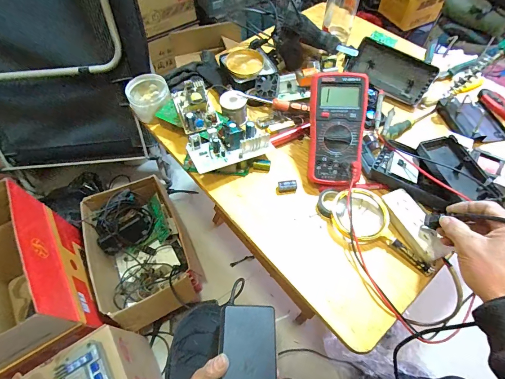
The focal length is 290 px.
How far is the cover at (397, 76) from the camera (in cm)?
62.5
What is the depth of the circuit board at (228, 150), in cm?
53.0
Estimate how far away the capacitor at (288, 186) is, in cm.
51.5
